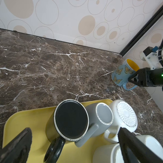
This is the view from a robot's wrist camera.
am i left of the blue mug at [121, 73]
yes

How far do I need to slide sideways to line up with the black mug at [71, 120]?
left by 0.8 cm

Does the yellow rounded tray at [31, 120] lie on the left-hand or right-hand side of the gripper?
left

